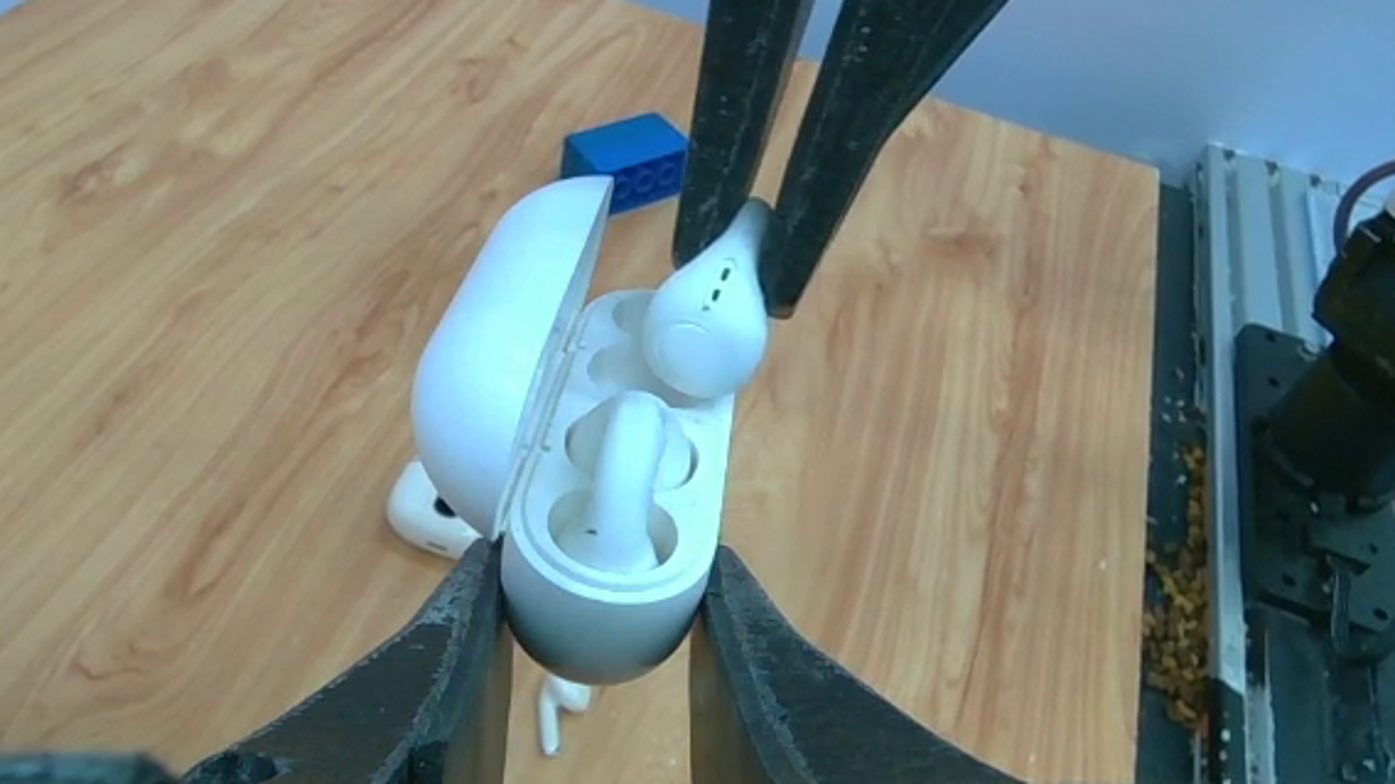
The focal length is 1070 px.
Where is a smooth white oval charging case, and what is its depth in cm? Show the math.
Pixel: (534, 352)
Edge pixels: (479, 253), (686, 632)
Span in the image = √((686 − 479)² + (632 − 253)²) = 432 px
Real span ≈ 5.2 cm
Depth = focal length × real span / span in the image = 1070 × 5.2 / 432 = 12.9 cm
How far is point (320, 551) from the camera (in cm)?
42.2
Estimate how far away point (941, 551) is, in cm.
46.6
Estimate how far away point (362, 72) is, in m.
0.66
